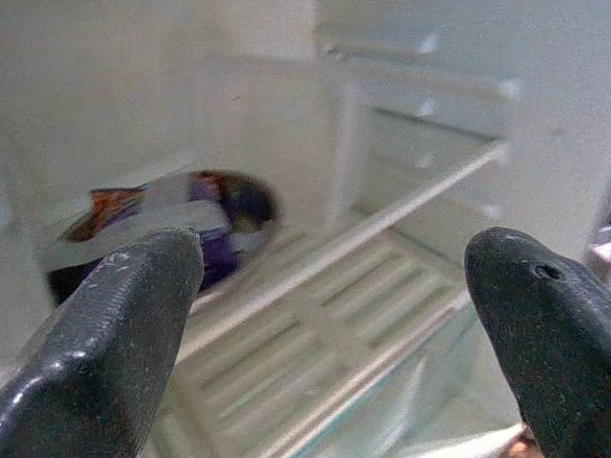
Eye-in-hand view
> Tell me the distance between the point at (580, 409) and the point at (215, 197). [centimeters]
27.8 cm
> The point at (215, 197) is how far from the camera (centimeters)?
31.5 cm
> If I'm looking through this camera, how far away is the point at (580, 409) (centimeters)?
6.4 cm
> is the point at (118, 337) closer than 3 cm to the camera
No
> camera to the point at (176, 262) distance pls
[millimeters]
88 mm
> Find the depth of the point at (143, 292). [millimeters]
71 mm
